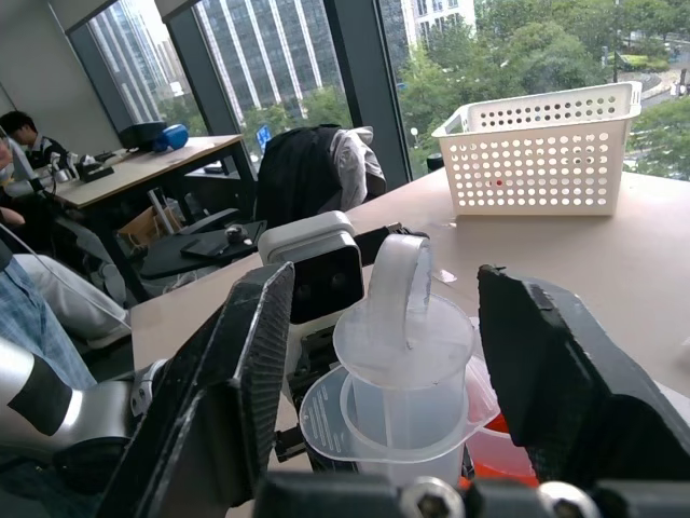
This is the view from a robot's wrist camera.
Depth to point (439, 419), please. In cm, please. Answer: Estimated at 13 centimeters.
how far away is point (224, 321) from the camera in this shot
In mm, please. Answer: Somewhere near 71 millimeters.
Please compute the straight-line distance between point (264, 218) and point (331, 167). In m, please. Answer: Roughly 0.28 meters.
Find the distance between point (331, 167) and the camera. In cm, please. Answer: Point (331, 167) sits about 120 centimeters away.
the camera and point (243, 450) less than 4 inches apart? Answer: Yes.
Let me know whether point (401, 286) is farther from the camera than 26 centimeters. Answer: No.
